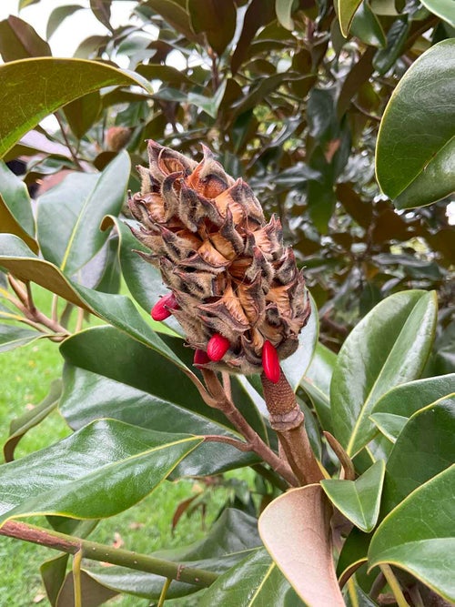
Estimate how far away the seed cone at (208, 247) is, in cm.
16.4
